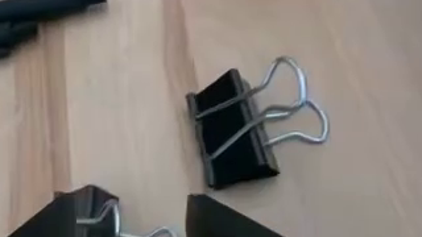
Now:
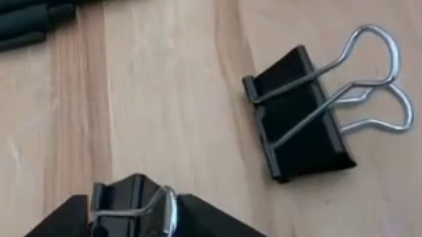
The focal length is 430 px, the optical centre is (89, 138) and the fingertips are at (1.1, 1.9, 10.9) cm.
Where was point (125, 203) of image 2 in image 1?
[80, 212]
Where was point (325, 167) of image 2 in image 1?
[252, 176]
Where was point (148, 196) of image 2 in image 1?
[99, 206]
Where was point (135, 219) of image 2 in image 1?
[87, 227]
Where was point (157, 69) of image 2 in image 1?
[112, 84]
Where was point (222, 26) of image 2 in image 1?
[170, 43]
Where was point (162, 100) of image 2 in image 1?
[116, 114]
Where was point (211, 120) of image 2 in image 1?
[159, 132]
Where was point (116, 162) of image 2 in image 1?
[75, 172]
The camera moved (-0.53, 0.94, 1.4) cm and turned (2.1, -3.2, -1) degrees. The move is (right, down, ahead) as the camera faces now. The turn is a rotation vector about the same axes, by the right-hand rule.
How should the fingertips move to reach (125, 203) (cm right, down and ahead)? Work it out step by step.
In image 1: (80, 212)
Lens distortion: small
Corrected for the turn = (80, 212) rotated by (-2.1, 3.2, 1) degrees = (103, 228)
Parallax in y = 228 - 203 = 25 px
Pixels from centre = 228 - 138 = 90 px
Depth = (focal length * move down - pixels from centre * move ahead) / parallax = (430 * 0.94 - 90 * 1.4) / 25 = (404.2 - 126) / 25 = 278.2 / 25 = 11.1 cm
Right of the camera = (x - centre x) * depth / focal length = (125 - 89) * 11.1 / 430 = 0.9 cm
Down from the camera = (y - centre y) * depth / focal length = (203 - 138) * 11.1 / 430 = 1.7 cm
From the fingertips = (right, down, depth) - fingertips = (0.9, 1.7, 11.1) - (1.1, 1.9, 10.9) = (-0.2, -0.2, 0.2) cm
Is that point where the fingertips would close? yes
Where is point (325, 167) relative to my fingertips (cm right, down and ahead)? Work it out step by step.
In image 1: (252, 176)
Lens distortion: small
Corrected for the turn = (252, 176) rotated by (-2.1, 3.2, 1) degrees = (280, 196)
Parallax in x = 280 - 325 = -45 px
Pixels from centre = 280 - 89 = 191 px
Depth = (focal length * move right - pixels from centre * move ahead) / parallax = (430 * (-0.53) - 191 * 1.4) / (-45) = (-227.9 - 267.4) / (-45) = -495.3 / (-45) = 11.0 cm
Right of the camera = (x - centre x) * depth / focal length = (325 - 89) * 11.0 / 430 = 6.0 cm
Down from the camera = (y - centre y) * depth / focal length = (167 - 138) * 11.0 / 430 = 0.7 cm
From the fingertips = (right, down, depth) - fingertips = (6.0, 0.7, 11.0) - (1.1, 1.9, 10.9) = (4.9, -1.2, 0.1) cm
Is that point where the fingertips would close? no
